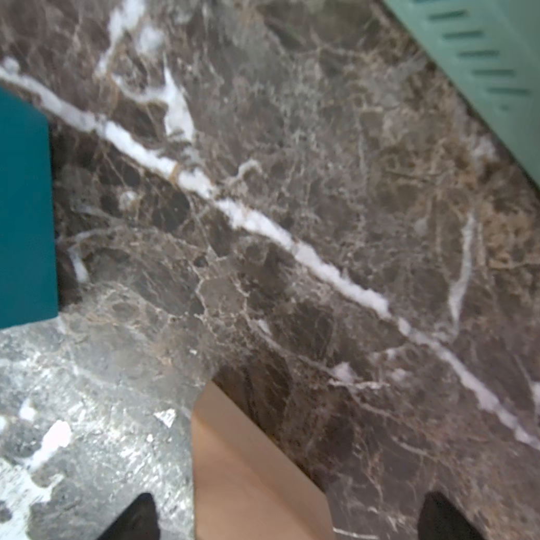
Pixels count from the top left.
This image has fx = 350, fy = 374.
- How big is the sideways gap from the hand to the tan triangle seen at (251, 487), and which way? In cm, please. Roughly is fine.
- left by 1 centimetre
